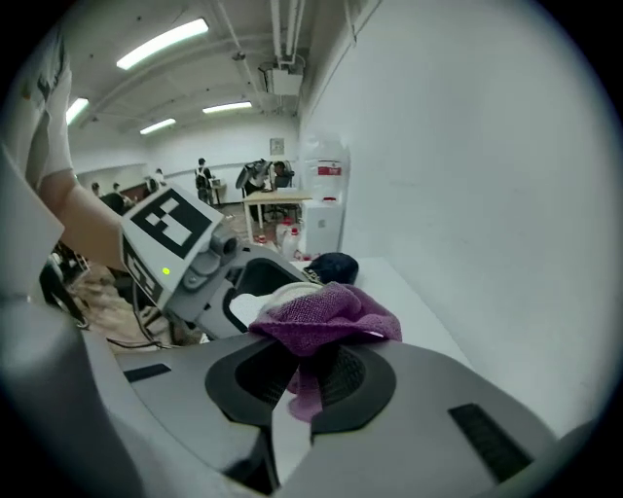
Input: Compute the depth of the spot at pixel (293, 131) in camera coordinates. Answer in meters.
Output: around 3.918 m
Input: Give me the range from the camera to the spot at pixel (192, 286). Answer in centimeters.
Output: around 11.6 cm
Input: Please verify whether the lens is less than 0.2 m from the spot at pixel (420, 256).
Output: no
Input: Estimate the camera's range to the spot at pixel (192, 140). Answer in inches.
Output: around 128.8 in
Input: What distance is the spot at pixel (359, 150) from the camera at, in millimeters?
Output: around 779 mm
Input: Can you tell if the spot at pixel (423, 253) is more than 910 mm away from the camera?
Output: no
